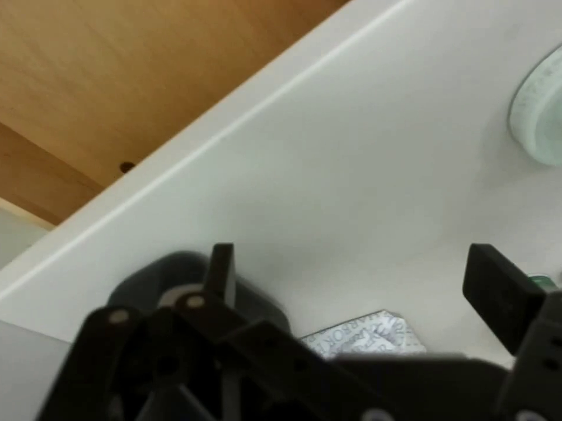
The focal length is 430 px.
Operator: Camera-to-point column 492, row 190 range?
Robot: 37.9 cm.
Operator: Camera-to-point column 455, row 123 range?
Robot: 31.6 cm.
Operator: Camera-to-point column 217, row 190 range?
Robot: 33.0 cm.
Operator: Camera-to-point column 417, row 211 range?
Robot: 38.6 cm.
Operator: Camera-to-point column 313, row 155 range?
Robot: 31.8 cm.
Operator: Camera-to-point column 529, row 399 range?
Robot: 7.5 cm.
